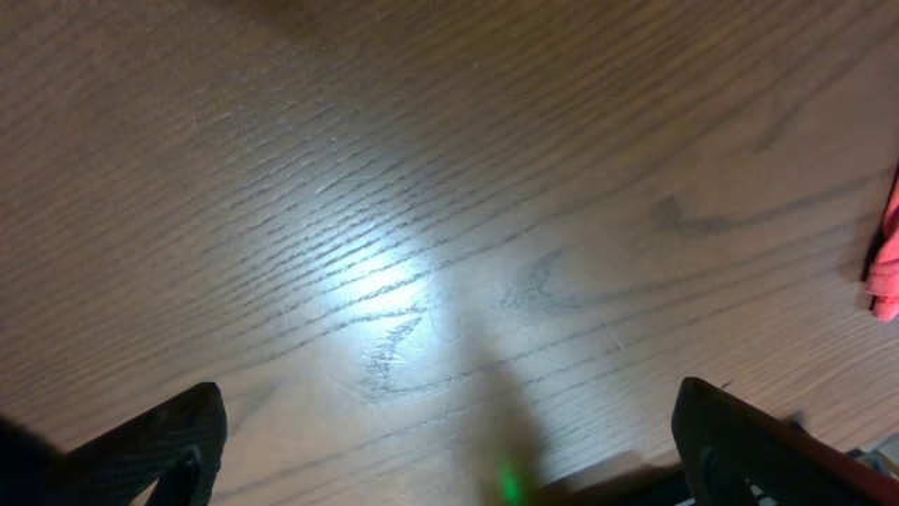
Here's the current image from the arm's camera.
What lateral correction lines the TCP up with the fabric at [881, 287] (cm)? Roughly is fine. Tell me briefly.

Probably 24 centimetres to the right.

Given the gripper's current pointing direction, how far ahead of the fingertips is the fabric (cm)? Roughly is fine. Tell me briefly.

The fabric: 14 centimetres.

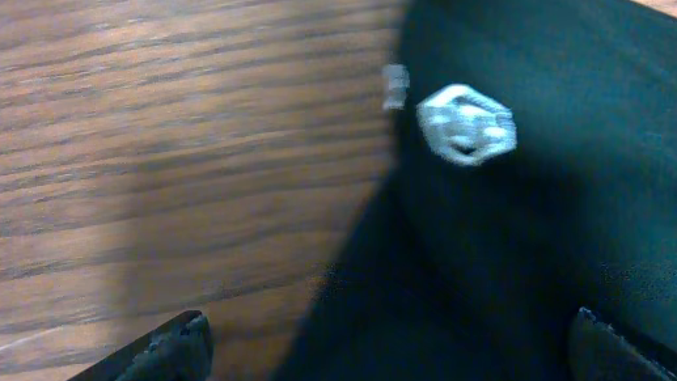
What lateral correction lines the TCP up with the black fabric at [634, 219] (cm)? Roughly is fine. Tell me briefly.

Probably 6 centimetres to the right.

